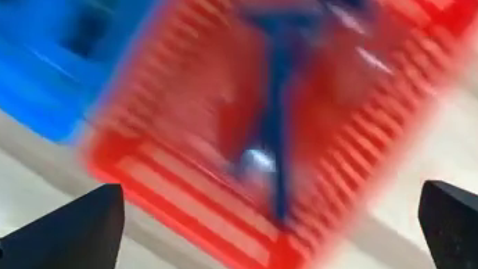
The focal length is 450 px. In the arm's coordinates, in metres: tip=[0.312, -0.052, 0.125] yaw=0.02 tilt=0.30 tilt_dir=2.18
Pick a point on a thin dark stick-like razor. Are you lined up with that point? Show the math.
Thin dark stick-like razor: pixel (276, 111)
Going straight down, the gripper lands at: (301, 138)
Gap right in the picture ≈ -0.014 m
Gap up in the picture ≈ 0.014 m
Picture right, in the arm's axes = (cos(yaw), sin(yaw)) = (cos(0.02), sin(0.02)) = (1.000, 0.020)
Picture up, in the arm's axes = (-sin(yaw), cos(yaw)) = (-0.020, 1.000)
Move = gap right · picture right + gap up · picture up = -0.014 · (1.000, 0.020) + 0.014 · (-0.020, 1.000) = (-0.014, 0.014) m
Goal = tip + move = (0.312, -0.052) + (-0.014, 0.014) = (0.298, -0.038) m
Length of the move = √((-0.014)² + 0.014²) = 0.01980 m
Lined up (within 0.02 m)? 0.01980 < 0.02, so yes
